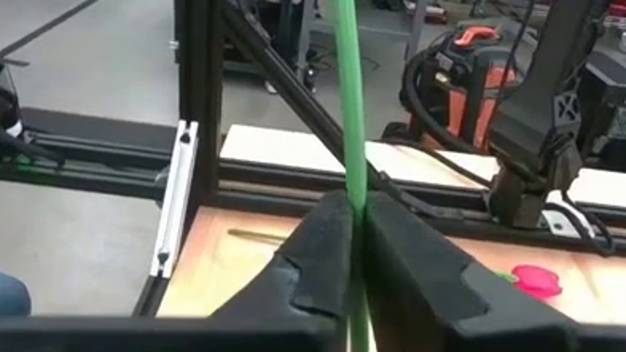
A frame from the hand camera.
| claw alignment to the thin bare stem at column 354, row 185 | 2 mm left; 6 mm up |
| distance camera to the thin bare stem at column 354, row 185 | 105 mm |
